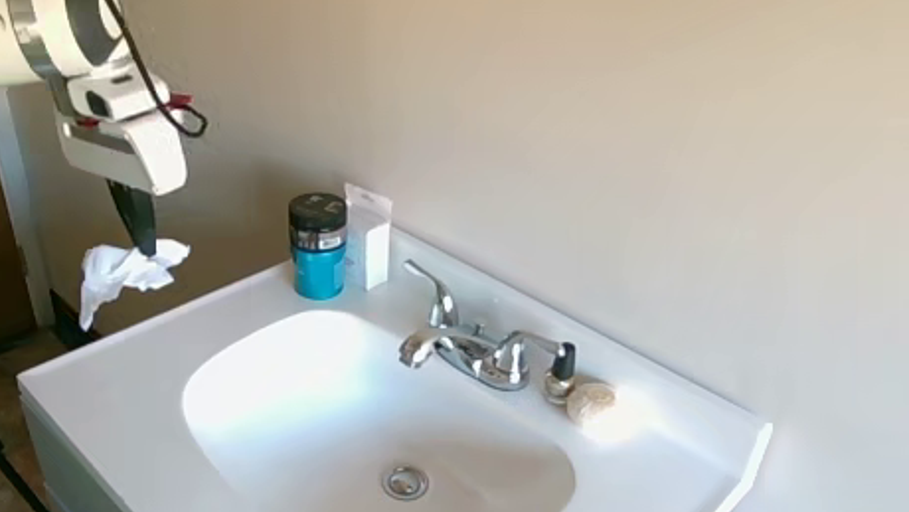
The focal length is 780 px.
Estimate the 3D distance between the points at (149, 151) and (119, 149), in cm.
5.8
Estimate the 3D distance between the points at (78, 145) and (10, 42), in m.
0.215
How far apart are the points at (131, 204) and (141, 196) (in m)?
0.013
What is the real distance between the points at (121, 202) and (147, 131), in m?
0.133
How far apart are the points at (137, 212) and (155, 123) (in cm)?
12.6
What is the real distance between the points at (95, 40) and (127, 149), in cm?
13.4
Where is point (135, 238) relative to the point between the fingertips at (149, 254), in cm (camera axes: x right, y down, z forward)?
-1.0, -1.6, -2.0
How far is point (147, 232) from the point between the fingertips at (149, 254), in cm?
3.3
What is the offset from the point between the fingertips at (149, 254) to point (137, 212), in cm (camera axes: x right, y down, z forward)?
0.0, -4.1, -4.6
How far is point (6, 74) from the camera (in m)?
0.661
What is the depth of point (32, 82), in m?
0.679
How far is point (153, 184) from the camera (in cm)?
76.2
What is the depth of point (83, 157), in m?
0.852
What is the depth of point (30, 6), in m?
0.631
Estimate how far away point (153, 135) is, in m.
0.750
